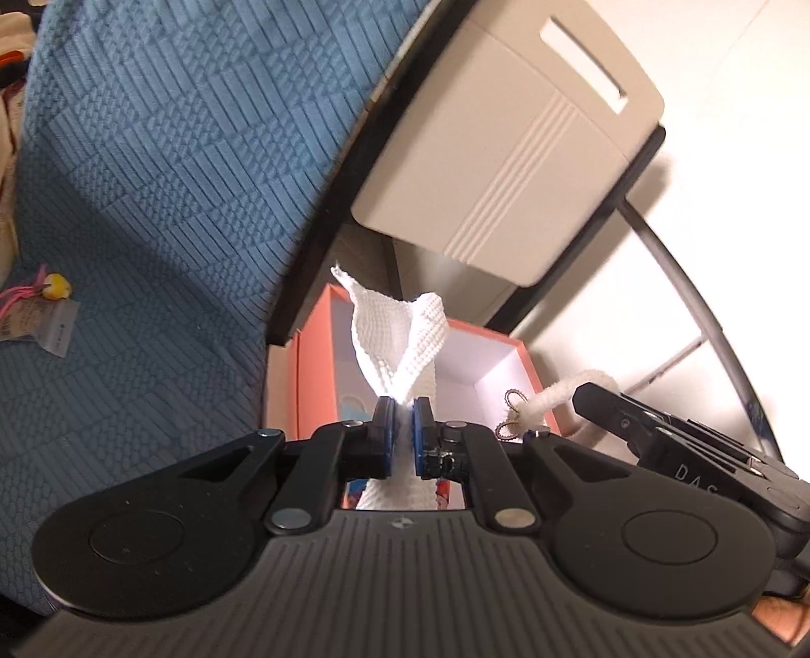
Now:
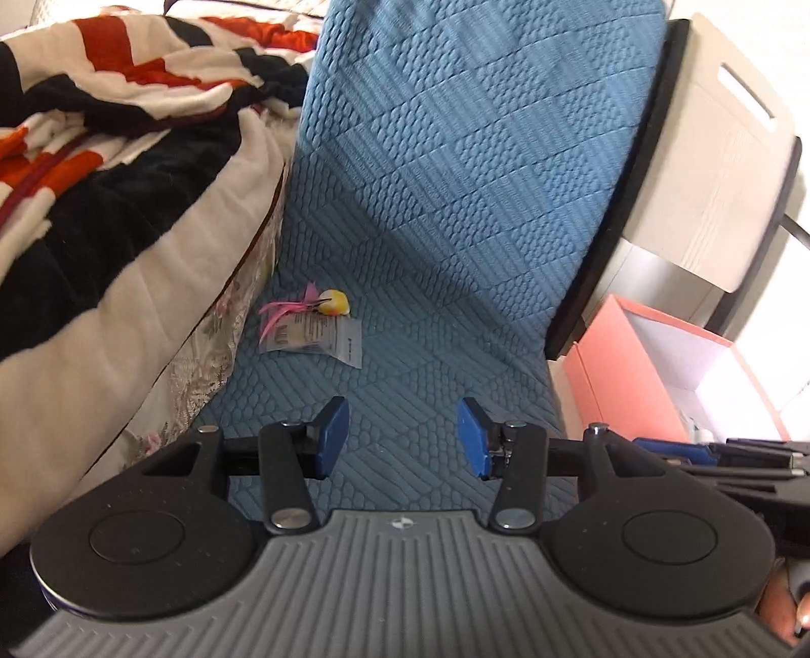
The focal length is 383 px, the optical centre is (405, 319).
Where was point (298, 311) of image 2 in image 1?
[27, 297]
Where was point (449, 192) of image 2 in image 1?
[145, 171]
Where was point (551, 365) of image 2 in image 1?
[272, 352]
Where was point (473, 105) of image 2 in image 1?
[167, 74]
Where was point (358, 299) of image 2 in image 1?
[83, 278]
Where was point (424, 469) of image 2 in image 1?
[99, 465]
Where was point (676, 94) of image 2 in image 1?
[454, 48]
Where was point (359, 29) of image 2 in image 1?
[72, 8]
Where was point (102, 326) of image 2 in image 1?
out of view
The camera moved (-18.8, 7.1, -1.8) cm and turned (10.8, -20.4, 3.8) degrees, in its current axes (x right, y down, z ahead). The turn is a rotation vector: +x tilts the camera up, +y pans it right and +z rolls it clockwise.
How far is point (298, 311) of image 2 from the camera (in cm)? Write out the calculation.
In image 1: (27, 297)
Lens distortion: too large to triangulate
Depth ~ 41.2 cm
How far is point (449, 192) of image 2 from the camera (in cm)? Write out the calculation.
In image 1: (145, 171)
Lens distortion: too large to triangulate
Depth ~ 39.8 cm
